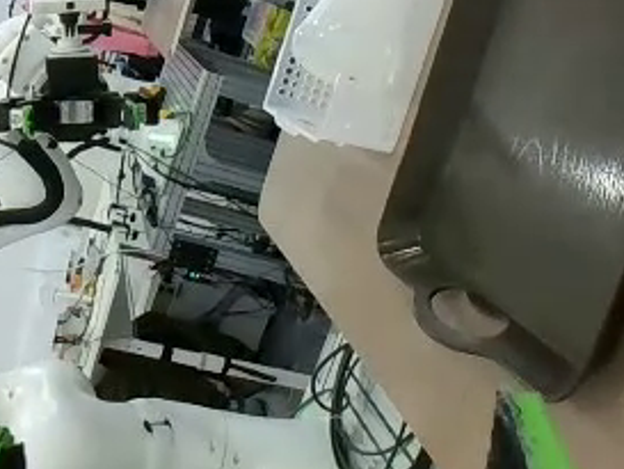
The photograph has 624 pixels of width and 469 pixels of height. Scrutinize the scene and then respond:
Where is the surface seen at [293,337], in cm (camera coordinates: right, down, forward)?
(-6.8, 39.6, 316.9)

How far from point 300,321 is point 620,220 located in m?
2.74

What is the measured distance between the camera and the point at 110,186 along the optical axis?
3.02 m

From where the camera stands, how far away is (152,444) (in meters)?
0.88

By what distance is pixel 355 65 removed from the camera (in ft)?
2.28

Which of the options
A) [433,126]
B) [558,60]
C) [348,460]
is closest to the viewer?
[558,60]

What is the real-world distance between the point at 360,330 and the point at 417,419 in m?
0.14

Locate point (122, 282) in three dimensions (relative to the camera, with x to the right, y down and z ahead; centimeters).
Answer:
(-65.3, 16.6, 280.2)

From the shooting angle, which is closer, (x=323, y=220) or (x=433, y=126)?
(x=433, y=126)

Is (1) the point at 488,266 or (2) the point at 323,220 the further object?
(2) the point at 323,220

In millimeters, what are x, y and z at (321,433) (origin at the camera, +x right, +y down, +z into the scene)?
(13, 244, 998)

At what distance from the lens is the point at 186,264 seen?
2.64 meters

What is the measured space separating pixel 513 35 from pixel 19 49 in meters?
0.46

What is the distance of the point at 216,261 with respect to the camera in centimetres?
264.5

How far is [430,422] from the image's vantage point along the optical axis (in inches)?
22.36

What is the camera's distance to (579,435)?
42.2cm

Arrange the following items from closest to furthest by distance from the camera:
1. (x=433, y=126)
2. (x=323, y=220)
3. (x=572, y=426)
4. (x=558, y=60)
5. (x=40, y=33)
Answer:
(x=572, y=426), (x=558, y=60), (x=433, y=126), (x=40, y=33), (x=323, y=220)

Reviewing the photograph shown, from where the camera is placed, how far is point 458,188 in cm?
60.9

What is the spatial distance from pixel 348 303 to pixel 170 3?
211.5 centimetres

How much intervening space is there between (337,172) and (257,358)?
99.39 inches

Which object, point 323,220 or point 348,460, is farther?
point 348,460

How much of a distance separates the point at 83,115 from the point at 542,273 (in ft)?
1.54

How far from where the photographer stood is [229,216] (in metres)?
3.06
